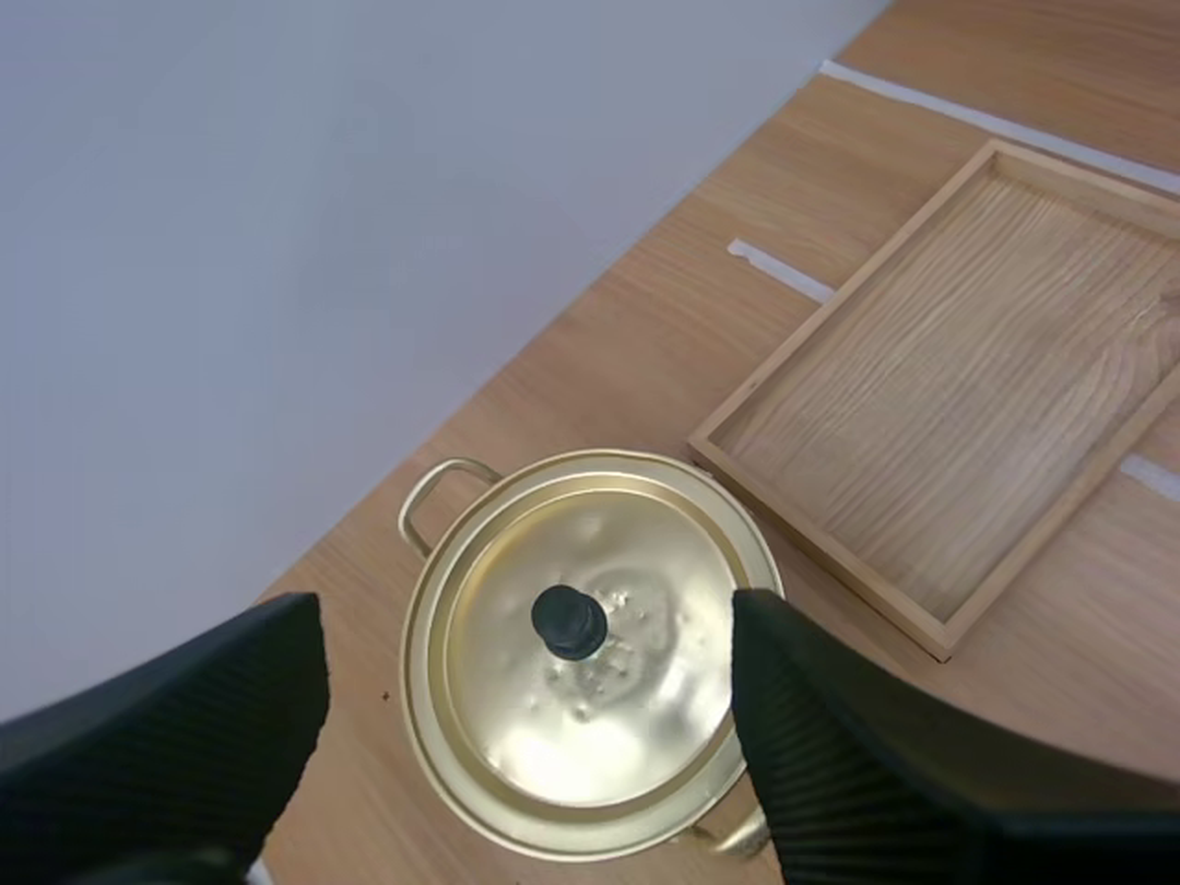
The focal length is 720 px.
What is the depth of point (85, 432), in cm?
31.5
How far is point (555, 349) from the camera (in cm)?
46.9
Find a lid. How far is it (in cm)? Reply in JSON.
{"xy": [625, 703], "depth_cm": 28.1}
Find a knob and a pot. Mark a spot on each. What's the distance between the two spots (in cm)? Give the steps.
Knob: pixel (568, 622), depth: about 27.4 cm
Pot: pixel (454, 710), depth: about 30.4 cm
Offset across the image: about 6.8 cm
Depth offset = 30.4 - 27.4 = 3.0 cm
Total distance = sqrt(offset across the image^2 + depth offset^2) = sqrt(6.8^2 + 3.0^2) = 7.4 cm
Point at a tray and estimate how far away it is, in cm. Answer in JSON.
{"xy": [959, 388], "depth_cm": 36.8}
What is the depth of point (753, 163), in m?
0.49
